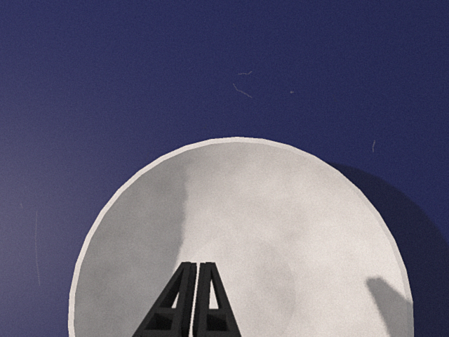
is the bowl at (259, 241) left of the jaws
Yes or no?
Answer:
No.
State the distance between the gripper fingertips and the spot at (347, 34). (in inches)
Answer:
Looks like 9 inches.
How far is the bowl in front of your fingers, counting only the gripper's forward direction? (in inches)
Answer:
Something like 4 inches.
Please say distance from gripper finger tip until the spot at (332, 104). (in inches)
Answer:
I estimate 7 inches.
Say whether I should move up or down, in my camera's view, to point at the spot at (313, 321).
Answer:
Down, in the image.
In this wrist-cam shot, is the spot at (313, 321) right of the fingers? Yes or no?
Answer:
Yes.
